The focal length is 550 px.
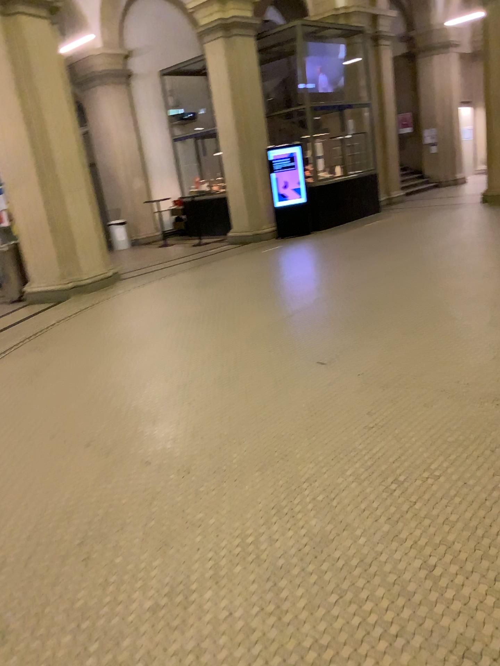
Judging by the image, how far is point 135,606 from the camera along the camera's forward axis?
6.68ft

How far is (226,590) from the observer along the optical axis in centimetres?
204

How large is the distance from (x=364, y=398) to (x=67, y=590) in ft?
6.61

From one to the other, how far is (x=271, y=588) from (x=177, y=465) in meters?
1.11

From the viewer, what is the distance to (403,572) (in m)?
1.99

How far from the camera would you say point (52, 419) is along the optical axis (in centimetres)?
391

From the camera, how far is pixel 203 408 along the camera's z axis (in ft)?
12.1

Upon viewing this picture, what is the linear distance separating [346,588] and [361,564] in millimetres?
132

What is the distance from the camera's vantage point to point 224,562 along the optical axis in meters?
2.20

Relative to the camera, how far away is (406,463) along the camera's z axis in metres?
2.68

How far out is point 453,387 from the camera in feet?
11.1

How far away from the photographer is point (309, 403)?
351cm

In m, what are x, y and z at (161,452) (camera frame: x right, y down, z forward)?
(-0.50, 0.73, 3.18)

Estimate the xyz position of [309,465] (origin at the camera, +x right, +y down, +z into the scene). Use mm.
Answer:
(310, 710, 2799)

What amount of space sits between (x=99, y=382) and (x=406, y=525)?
292cm

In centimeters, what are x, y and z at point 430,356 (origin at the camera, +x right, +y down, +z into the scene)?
(128, 22, 392)

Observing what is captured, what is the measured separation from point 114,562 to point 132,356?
2791 mm

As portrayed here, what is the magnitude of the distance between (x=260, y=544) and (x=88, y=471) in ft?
4.17
